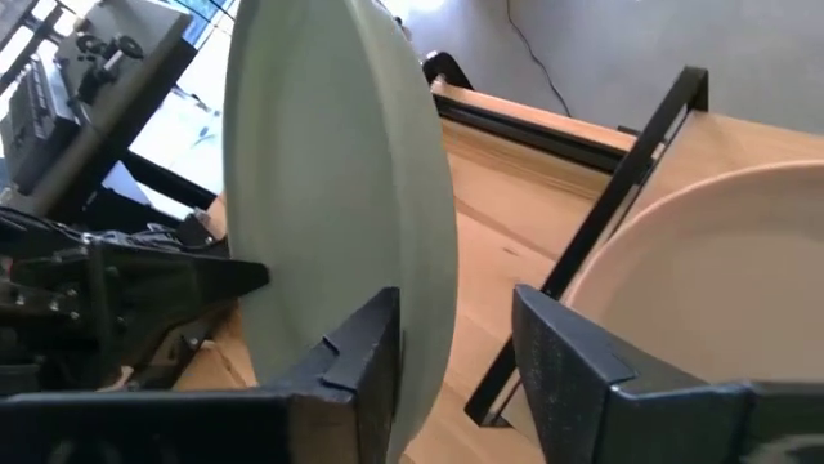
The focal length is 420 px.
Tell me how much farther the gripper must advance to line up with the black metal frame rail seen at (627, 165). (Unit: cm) 10.3 centimeters along the approach axis.
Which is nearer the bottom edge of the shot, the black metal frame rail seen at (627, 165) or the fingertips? The fingertips are closer to the bottom edge than the black metal frame rail seen at (627, 165).
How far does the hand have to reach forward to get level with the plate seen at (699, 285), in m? 0.079 meters more.
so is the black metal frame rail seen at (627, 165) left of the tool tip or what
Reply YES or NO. NO.
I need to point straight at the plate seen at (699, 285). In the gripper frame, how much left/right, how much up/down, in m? Go 0.121 meters right and 0.036 meters down.
